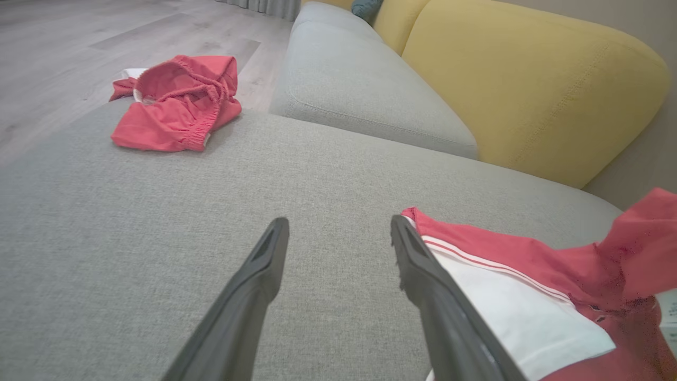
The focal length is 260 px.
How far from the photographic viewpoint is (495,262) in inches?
9.98

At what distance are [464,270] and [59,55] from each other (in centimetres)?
178.2

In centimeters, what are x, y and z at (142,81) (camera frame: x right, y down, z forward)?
(-23.2, -14.3, 29.6)

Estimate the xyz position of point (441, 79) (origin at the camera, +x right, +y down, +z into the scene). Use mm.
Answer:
(411, -489, 1023)

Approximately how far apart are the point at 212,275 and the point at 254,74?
63.37 inches

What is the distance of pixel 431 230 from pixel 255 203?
17.4 cm

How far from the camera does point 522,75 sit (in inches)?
26.01

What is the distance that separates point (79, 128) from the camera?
28.3 centimetres

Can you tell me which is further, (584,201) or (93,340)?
(584,201)

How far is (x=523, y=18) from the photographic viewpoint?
71.9cm

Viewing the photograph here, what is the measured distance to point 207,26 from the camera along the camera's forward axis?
2003 mm

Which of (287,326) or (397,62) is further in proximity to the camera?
(397,62)

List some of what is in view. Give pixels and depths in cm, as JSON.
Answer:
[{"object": "garment", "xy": [502, 296], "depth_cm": 22.0}, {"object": "yellow backrest", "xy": [528, 79], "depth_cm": 64.1}]

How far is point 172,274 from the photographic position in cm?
18.4

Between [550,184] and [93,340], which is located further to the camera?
[550,184]

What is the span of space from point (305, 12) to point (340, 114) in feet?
4.918

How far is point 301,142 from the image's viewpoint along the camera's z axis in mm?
361

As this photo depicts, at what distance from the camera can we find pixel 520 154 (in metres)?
0.659
